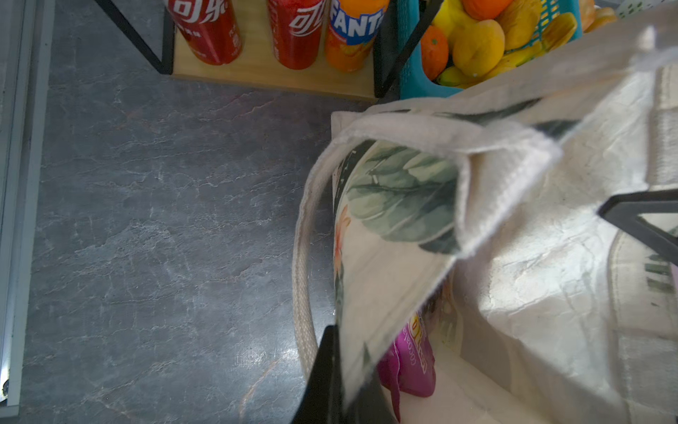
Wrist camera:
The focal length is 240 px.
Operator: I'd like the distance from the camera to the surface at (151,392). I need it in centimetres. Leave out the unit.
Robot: 27.6
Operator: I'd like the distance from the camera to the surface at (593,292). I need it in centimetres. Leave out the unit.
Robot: 18.7
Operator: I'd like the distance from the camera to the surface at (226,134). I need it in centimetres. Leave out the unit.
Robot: 32.1
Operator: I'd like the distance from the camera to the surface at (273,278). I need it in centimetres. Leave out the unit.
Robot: 31.5
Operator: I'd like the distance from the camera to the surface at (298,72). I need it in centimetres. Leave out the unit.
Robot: 33.8
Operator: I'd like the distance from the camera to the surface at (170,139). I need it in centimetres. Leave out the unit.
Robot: 30.7
